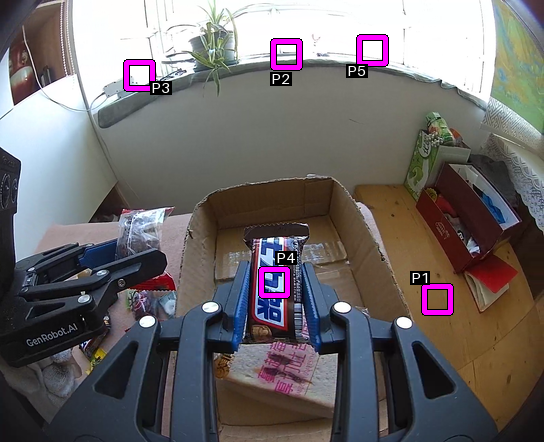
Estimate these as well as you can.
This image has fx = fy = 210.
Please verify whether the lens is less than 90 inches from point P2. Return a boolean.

true

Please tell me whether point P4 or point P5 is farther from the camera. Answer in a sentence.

That would be point P5.

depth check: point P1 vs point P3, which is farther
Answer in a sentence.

Point P3 is further away.

